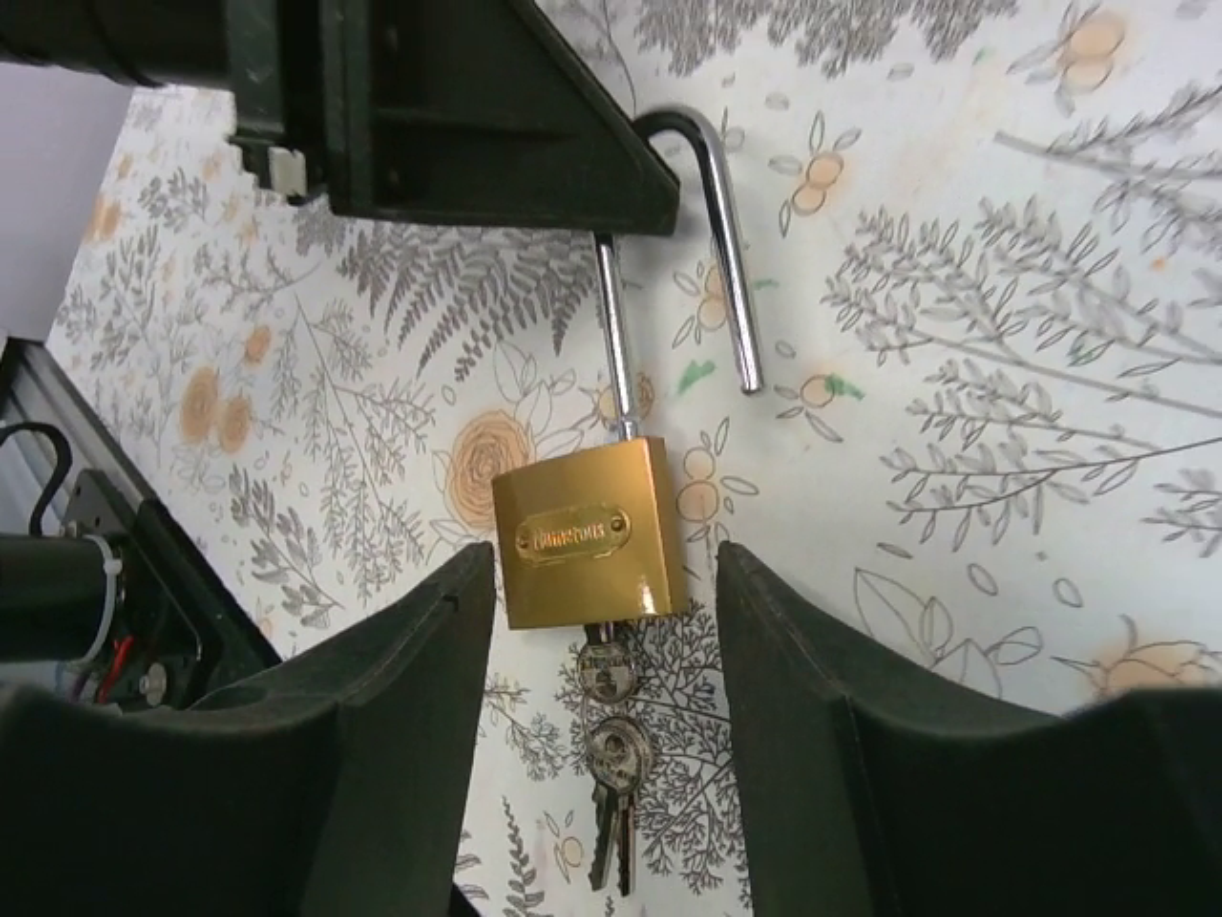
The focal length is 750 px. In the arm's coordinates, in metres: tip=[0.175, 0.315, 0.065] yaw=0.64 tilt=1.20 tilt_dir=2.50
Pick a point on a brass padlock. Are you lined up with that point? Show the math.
Brass padlock: pixel (587, 520)
Going straight down, the gripper lands at: (729, 580)
Offset right in the image ~ -0.026 m
Offset up in the image ~ 0.015 m
Image right, in the arm's axes = (cos(yaw), sin(yaw)) = (cos(0.64), sin(0.64)) = (0.802, 0.597)
Image up, in the arm's axes = (-sin(yaw), cos(yaw)) = (-0.597, 0.802)
Move = offset right * image right + offset up * image up = -0.026 * (0.802, 0.597) + 0.015 * (-0.597, 0.802) = (-0.030, -0.003) m
Goal = tip + move = (0.175, 0.315) + (-0.030, -0.003) = (0.145, 0.312) m
Length of the move = sqrt((-0.030)**2 + (-0.003)**2) = 0.030 m
Lined up (within 0.02 m)? 0.030 >= 0.02, so no
